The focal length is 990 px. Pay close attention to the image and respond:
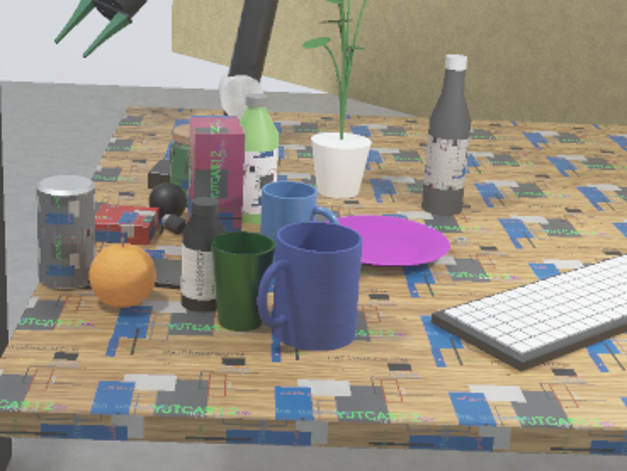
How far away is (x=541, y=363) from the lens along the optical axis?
41.41 inches

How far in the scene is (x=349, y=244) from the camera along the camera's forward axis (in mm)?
1084

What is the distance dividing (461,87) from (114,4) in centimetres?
63.6

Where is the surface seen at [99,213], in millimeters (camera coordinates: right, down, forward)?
(-285, -29, 1314)

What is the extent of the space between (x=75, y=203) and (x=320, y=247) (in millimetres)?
279

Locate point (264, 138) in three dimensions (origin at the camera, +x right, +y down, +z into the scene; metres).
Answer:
(-0.067, -0.132, 1.348)

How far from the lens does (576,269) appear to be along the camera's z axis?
126.8 cm

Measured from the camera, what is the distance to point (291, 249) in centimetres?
102.0

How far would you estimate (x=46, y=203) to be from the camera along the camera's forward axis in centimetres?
110.8

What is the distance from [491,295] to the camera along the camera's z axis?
1178 mm

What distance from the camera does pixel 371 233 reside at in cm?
136.9

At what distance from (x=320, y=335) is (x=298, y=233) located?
11.7 centimetres

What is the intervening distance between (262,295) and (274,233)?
0.640 feet

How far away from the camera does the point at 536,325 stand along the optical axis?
3.615 feet

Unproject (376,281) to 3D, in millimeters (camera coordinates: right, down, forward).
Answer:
(76, 55, 1229)

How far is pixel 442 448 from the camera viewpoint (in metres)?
0.945
